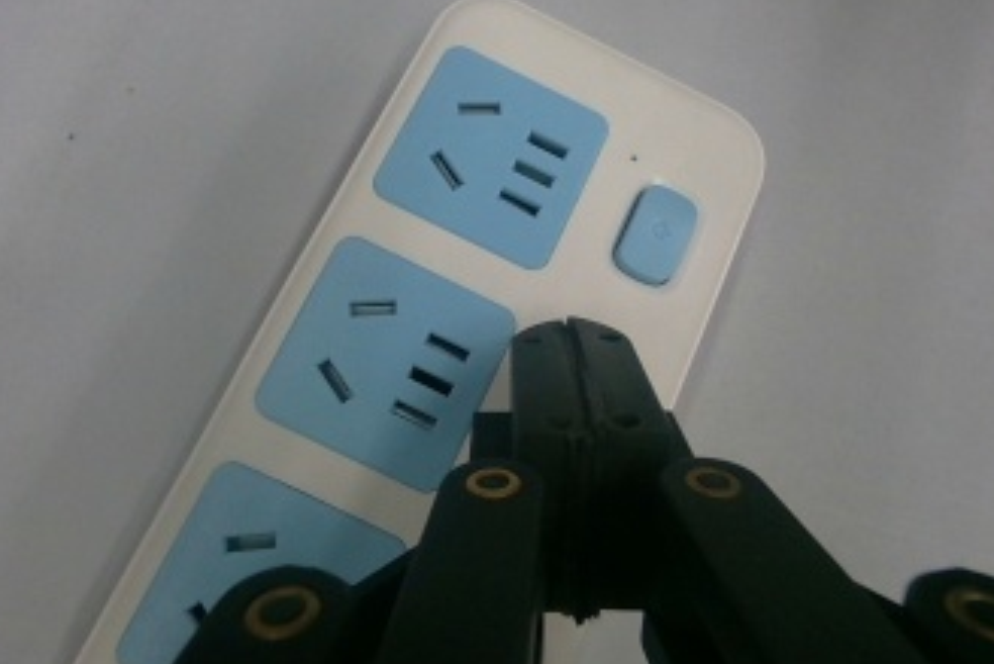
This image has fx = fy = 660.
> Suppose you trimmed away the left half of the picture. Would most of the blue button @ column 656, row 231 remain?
yes
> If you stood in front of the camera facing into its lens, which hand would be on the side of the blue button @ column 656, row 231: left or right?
left
